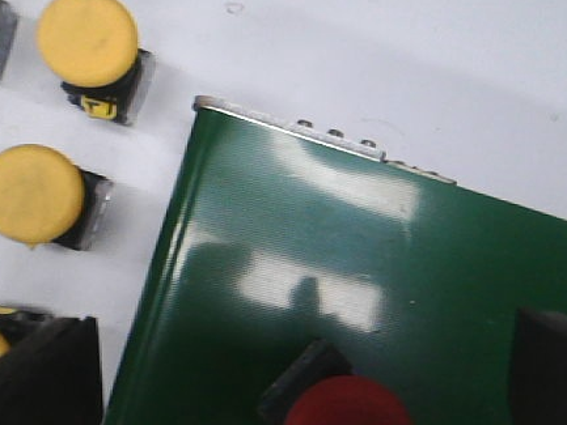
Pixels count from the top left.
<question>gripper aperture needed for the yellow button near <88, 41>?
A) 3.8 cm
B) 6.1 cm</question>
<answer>A)</answer>
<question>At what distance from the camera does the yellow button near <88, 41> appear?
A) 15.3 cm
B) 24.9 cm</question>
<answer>B)</answer>
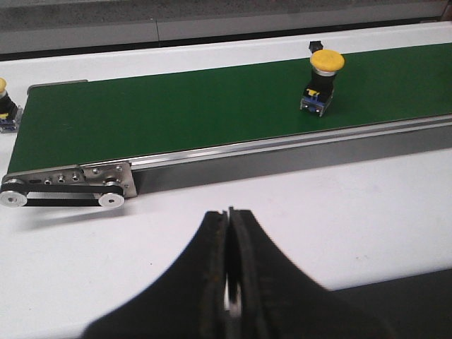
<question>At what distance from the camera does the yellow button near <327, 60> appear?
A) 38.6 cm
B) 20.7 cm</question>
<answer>A)</answer>
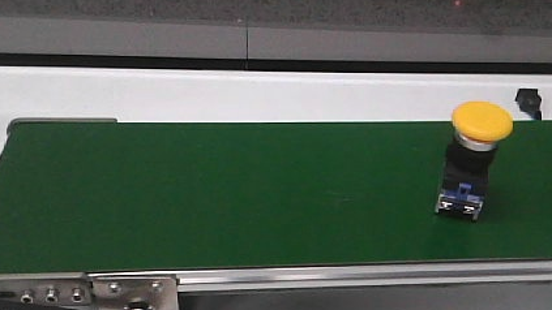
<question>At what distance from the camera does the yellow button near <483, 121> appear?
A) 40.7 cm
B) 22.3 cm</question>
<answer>A)</answer>
